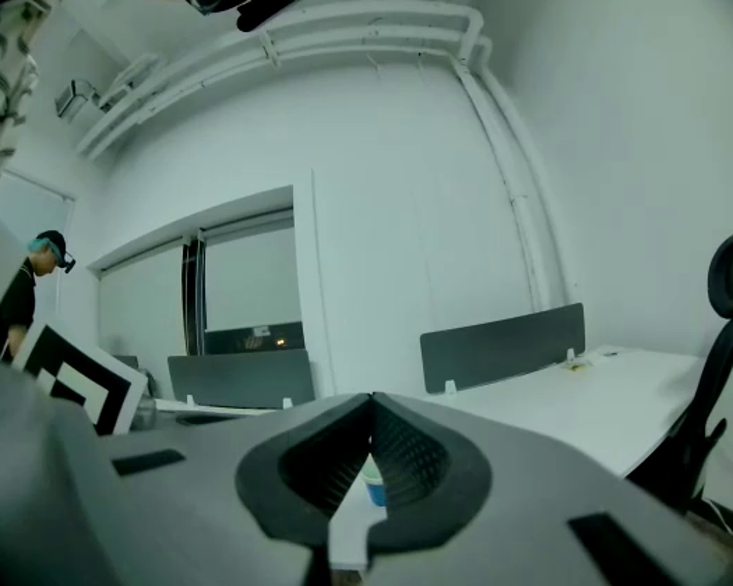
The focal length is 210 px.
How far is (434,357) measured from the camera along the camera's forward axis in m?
0.746

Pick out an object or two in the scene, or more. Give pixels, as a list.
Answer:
- office chair [730, 302]
- far-off cup [372, 484]

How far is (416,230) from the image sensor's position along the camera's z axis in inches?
36.45

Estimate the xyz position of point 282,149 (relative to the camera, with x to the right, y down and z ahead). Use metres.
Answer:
(-0.466, -0.789, 0.998)

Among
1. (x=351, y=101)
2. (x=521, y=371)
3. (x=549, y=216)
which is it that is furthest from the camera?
(x=351, y=101)

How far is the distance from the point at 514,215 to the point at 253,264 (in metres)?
1.427

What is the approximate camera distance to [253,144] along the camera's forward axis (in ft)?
3.330

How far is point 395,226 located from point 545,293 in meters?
0.751

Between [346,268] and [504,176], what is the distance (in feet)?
3.147

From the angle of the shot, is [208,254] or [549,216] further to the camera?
[208,254]

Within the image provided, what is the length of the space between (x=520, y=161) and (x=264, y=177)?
142.0cm

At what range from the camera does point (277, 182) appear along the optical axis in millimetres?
974

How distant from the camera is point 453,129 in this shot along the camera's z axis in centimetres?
97.5

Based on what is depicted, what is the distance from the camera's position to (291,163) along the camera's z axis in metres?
0.985

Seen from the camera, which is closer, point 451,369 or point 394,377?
point 451,369

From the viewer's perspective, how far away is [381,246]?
0.925 meters

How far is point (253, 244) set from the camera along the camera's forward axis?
3.694 ft

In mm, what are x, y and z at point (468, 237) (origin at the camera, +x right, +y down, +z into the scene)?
(477, -260, 914)
